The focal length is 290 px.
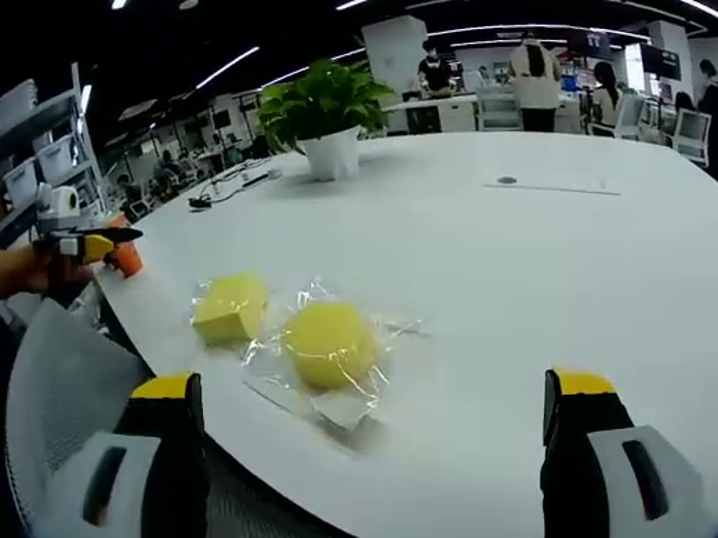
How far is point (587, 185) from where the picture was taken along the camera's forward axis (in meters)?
0.422

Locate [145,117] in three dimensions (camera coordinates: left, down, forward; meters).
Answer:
(4.598, -3.072, 4.310)

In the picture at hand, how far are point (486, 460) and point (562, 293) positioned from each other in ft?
0.626

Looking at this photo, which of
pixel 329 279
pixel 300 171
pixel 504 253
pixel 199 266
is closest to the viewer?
pixel 504 253

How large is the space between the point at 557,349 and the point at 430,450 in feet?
0.448

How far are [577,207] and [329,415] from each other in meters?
0.465

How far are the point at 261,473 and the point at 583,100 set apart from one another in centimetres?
345.4

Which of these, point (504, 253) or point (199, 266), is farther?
point (199, 266)

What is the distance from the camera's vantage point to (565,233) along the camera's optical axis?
0.328 m

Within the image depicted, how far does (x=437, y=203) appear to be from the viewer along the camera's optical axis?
501 mm

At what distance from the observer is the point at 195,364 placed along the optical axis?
294 millimetres

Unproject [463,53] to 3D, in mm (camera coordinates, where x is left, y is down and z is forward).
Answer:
(-2150, -4494, 4563)

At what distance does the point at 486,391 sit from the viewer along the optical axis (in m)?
0.197

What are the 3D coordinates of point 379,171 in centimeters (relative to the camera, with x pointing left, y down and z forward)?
(-5.3, -26.1, 75.1)

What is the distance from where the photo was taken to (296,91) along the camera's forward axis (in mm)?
614

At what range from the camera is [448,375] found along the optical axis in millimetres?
220

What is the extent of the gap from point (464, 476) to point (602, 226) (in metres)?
0.383

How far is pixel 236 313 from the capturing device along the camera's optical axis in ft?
0.989

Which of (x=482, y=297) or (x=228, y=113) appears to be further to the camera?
(x=228, y=113)

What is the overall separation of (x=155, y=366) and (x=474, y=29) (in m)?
6.753

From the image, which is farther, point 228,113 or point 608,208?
point 228,113

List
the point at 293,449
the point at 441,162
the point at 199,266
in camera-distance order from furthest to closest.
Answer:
the point at 441,162, the point at 199,266, the point at 293,449

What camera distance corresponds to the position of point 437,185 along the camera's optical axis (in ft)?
1.879
